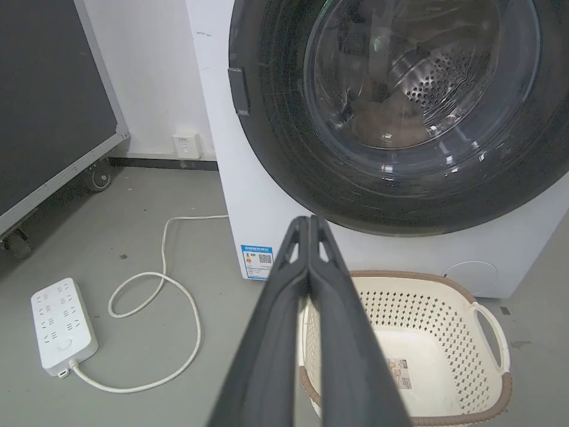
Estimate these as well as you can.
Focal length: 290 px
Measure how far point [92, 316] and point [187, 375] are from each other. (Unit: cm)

around 30.0 centimetres

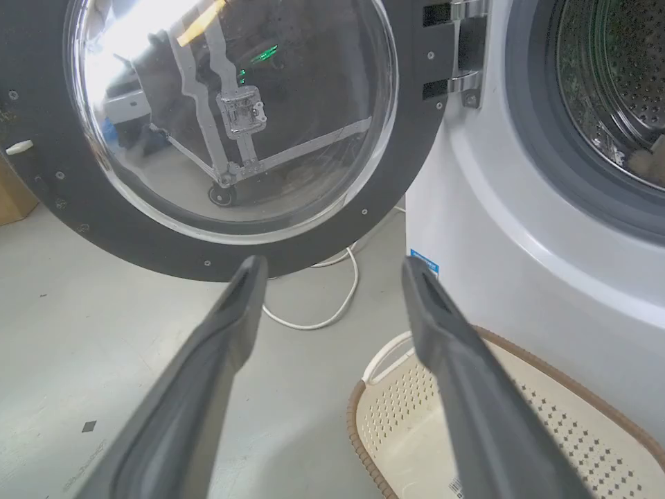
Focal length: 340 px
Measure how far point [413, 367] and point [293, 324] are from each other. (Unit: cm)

around 31.2 centimetres

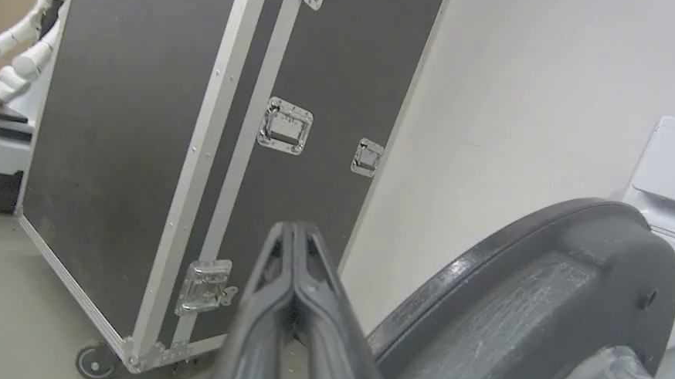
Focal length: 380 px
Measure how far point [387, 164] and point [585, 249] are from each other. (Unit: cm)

around 108.9 centimetres

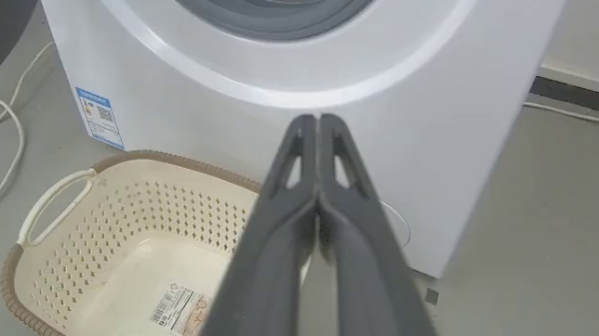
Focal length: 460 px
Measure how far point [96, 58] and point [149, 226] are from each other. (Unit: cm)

around 25.0 centimetres

